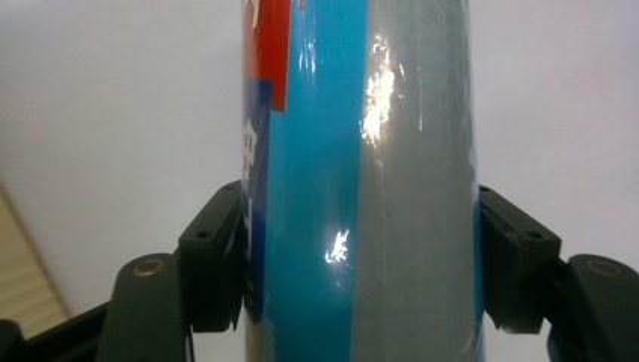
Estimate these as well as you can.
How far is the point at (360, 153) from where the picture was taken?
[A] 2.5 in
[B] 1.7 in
A
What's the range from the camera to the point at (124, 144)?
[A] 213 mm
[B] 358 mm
A
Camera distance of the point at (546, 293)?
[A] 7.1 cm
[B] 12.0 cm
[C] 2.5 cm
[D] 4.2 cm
A
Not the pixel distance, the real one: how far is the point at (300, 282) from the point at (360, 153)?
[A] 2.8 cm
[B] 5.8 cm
A
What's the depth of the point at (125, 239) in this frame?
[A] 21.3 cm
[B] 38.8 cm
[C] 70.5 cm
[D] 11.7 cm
A
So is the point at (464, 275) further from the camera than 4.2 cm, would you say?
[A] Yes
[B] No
A
